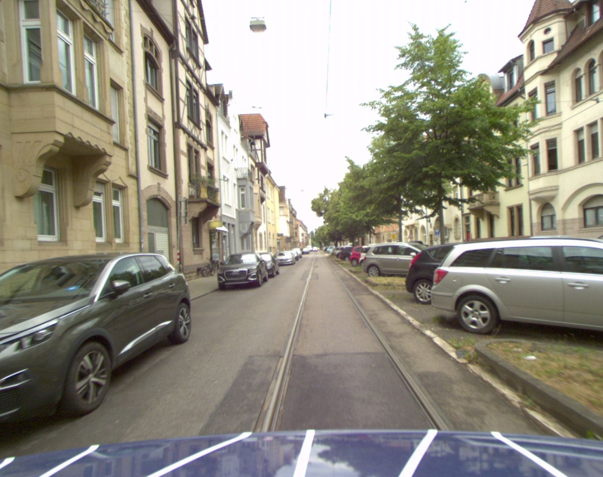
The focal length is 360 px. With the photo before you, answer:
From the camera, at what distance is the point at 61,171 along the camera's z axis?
33.2 ft

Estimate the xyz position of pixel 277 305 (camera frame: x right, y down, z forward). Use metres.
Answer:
(-0.72, 1.99, 10.66)

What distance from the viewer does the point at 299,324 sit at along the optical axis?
7.79m

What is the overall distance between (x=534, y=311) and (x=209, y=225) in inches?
780

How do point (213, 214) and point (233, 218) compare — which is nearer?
point (213, 214)

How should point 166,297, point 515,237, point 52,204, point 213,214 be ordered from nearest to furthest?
point 166,297, point 52,204, point 213,214, point 515,237

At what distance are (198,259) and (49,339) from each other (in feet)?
56.5

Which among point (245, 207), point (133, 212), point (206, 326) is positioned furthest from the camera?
point (245, 207)

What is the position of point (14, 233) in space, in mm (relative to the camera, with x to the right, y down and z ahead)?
(-6551, -108, 8458)

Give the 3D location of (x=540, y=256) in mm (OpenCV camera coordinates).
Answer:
(3409, 259, 5029)

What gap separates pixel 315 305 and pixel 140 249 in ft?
25.4

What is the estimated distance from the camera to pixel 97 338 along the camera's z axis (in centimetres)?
379

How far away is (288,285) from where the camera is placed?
16101 mm

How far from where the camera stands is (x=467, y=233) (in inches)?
1435

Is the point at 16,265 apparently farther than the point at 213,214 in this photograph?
No

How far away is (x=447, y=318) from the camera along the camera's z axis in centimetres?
595

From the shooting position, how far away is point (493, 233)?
31.4 meters

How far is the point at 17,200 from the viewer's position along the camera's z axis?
838 centimetres

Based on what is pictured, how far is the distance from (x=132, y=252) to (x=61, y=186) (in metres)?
3.95

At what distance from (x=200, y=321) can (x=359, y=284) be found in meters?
7.71

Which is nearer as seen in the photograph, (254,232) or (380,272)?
(380,272)

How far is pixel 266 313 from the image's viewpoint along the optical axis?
9368 millimetres

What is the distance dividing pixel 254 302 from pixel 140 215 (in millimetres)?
6141
